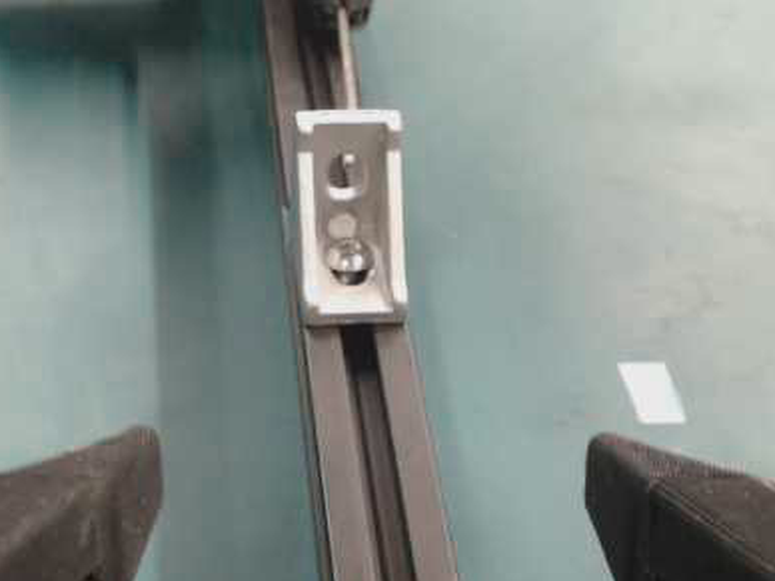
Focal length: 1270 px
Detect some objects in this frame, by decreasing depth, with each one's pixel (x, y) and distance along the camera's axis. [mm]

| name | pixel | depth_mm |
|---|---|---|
| white paper piece | [650, 386] | 274 |
| metal screw | [350, 262] | 234 |
| silver metal bracket | [348, 162] | 230 |

